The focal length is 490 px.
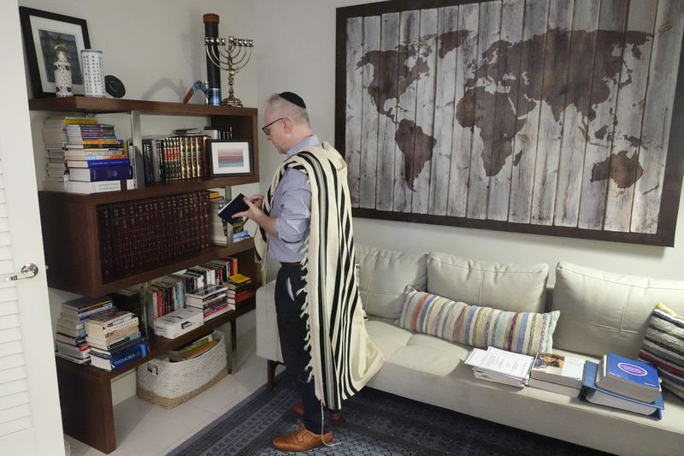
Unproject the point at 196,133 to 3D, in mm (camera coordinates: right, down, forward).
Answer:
(-833, -537, 2809)

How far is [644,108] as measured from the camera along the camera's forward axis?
2406mm

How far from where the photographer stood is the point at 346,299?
7.61 feet

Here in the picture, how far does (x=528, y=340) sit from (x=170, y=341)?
1817 millimetres

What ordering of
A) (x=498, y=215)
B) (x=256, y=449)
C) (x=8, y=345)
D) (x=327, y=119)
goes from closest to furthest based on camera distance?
(x=8, y=345)
(x=256, y=449)
(x=498, y=215)
(x=327, y=119)

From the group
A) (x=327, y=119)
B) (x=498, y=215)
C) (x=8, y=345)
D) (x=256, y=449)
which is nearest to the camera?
(x=8, y=345)

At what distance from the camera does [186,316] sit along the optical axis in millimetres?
2699

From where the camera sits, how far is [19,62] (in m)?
1.84

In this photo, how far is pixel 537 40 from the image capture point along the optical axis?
2590mm

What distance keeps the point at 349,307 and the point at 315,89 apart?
5.49ft

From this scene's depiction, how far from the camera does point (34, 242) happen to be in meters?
1.95

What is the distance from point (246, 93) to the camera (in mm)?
3529

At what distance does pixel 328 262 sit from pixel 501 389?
0.94m

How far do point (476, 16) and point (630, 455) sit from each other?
225cm

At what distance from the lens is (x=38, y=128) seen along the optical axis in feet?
7.52

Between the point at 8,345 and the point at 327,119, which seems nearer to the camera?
the point at 8,345

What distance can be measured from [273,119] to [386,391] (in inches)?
56.3

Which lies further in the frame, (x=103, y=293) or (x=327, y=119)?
(x=327, y=119)

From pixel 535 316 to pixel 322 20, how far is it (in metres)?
2.26

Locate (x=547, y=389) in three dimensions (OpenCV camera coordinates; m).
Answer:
(0.89, 0.70, 2.12)

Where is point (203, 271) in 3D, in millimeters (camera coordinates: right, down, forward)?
(-812, 257, 2893)

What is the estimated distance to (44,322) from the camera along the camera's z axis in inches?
79.0

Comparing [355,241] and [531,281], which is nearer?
[531,281]
